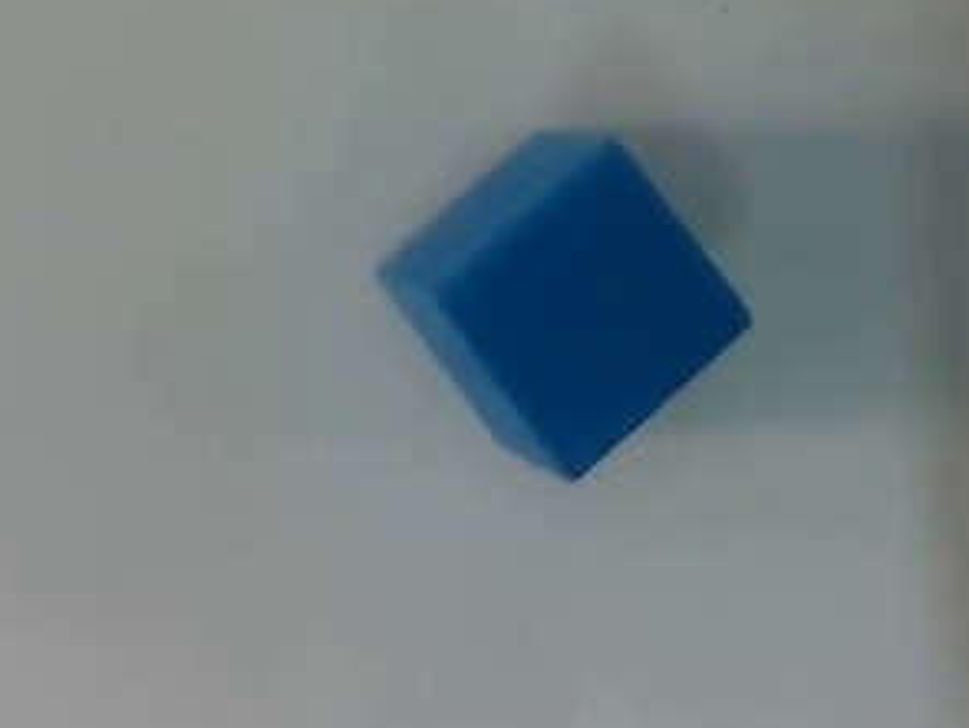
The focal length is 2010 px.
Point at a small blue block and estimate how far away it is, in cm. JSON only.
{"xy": [561, 301], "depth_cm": 24.2}
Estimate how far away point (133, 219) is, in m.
0.249
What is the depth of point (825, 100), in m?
0.276
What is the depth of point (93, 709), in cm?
25.2
